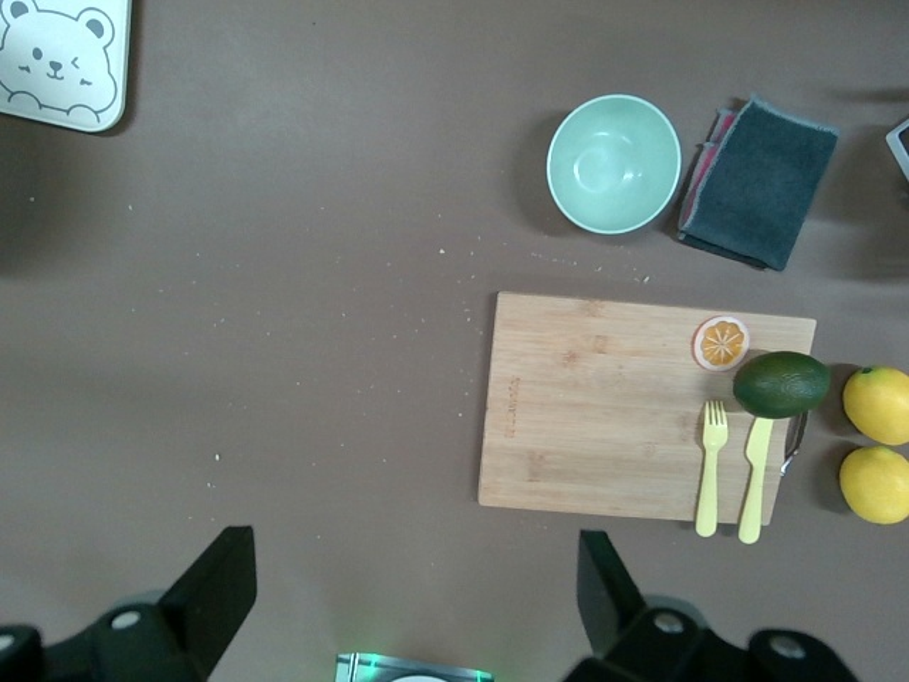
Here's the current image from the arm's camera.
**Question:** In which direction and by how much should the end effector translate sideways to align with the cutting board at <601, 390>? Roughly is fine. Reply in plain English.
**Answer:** Approximately 16 cm right.

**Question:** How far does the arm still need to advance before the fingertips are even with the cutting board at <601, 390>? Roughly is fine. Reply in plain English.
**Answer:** 41 cm from the fingertips.

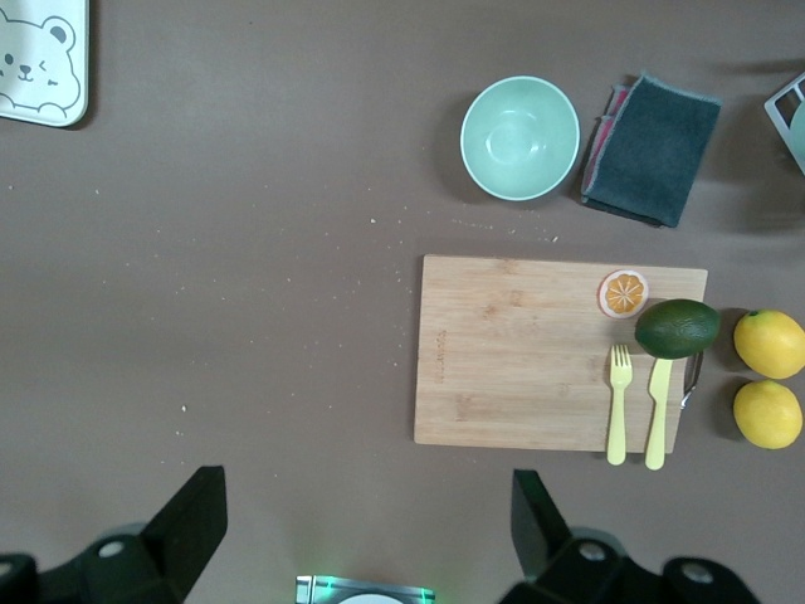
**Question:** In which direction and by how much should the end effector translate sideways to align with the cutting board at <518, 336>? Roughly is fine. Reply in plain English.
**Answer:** Approximately 15 cm right.

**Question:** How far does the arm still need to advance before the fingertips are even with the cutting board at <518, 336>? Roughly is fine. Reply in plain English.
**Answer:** 41 cm from the fingertips.

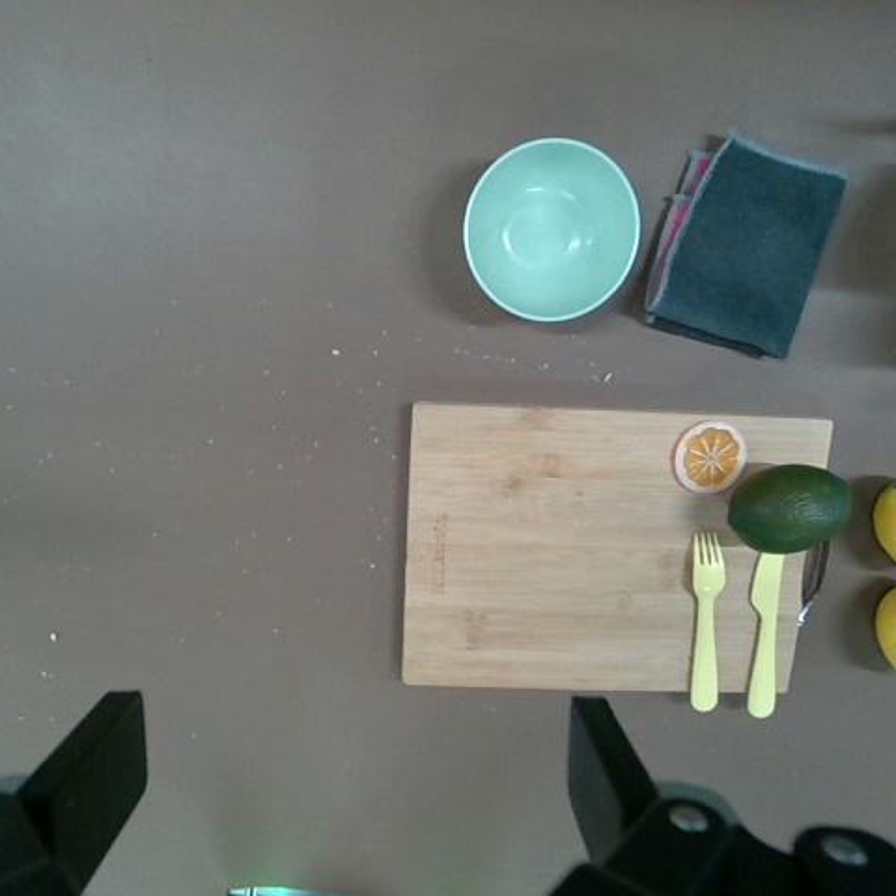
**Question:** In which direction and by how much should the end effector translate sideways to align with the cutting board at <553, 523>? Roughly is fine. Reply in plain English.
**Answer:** Approximately 13 cm right.

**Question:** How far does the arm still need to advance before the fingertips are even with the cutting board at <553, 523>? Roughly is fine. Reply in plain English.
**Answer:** 40 cm from the fingertips.

